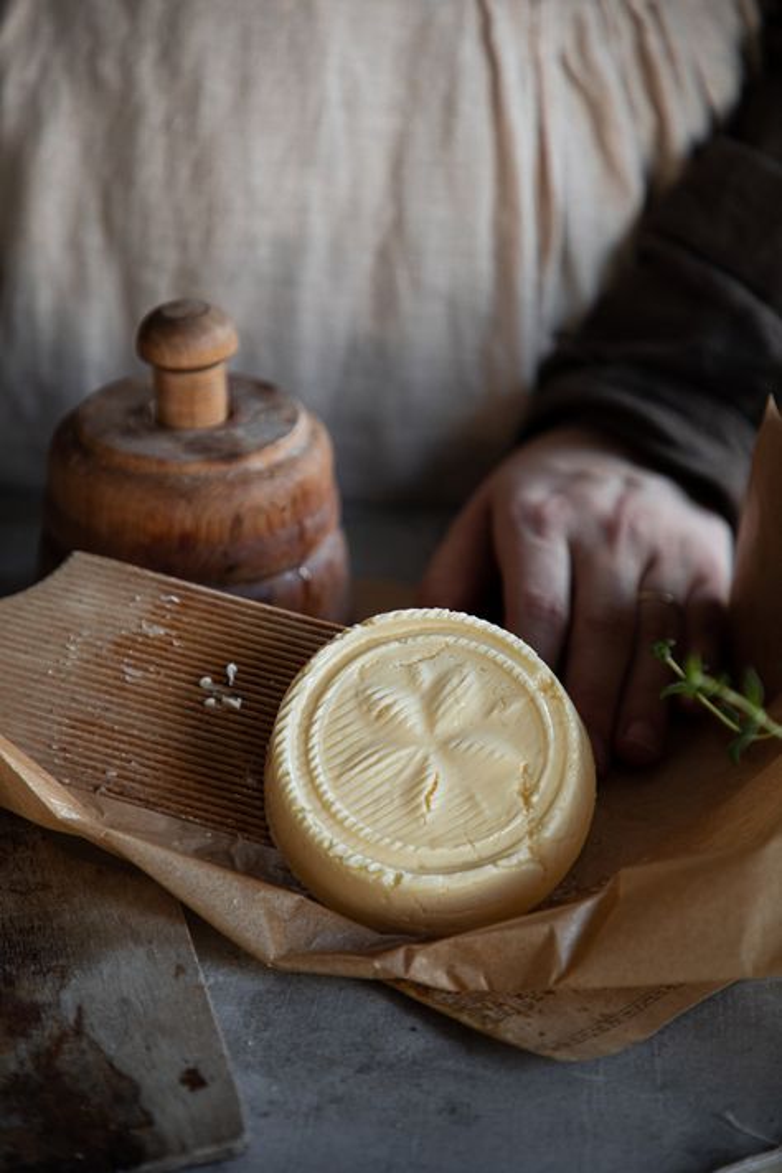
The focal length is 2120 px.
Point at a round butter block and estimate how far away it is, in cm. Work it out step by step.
Position in the image: (428, 774)
Opposite edges: (282, 701), (579, 850)
Span in the image = sqrt((579 - 282)**2 + (850 - 701)**2) = 332 px
Physical span ~ 10.0 cm
Distance = focal length * physical span / span in the image = 2120 * 10.0 / 332 = 63.9 cm
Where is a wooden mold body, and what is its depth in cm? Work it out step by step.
Position in the image: (200, 474)
Opposite edges: (88, 398), (345, 573)
Span in the image = sqrt((345 - 88)**2 + (573 - 398)**2) = 311 px
Physical span ~ 10.8 cm
Distance = focal length * physical span / span in the image = 2120 * 10.8 / 311 = 73.6 cm
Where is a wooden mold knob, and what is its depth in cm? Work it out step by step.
Position in the image: (188, 362)
Opposite edges: (182, 301), (195, 426)
Span in the image = sqrt((195 - 182)**2 + (426 - 301)**2) = 126 px
Physical span ~ 4.3 cm
Distance = focal length * physical span / span in the image = 2120 * 4.3 / 126 = 72.3 cm
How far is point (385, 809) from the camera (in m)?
0.632
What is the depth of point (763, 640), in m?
0.708
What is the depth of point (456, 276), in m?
0.877
